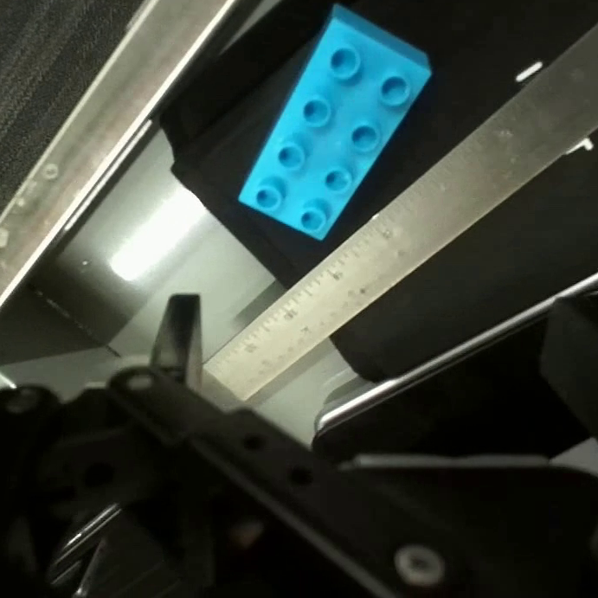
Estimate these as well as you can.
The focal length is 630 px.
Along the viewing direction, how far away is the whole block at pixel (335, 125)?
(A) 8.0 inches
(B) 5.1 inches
(A) 8.0 inches
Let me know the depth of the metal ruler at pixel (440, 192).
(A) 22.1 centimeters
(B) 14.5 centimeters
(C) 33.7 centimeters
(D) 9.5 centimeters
(A) 22.1 centimeters
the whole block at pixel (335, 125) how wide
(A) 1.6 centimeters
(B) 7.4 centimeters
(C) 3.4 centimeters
(C) 3.4 centimeters
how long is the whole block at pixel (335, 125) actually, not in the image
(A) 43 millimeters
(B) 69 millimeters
(B) 69 millimeters
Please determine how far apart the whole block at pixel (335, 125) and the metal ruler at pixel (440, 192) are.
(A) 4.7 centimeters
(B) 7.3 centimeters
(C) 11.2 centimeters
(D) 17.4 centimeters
(A) 4.7 centimeters
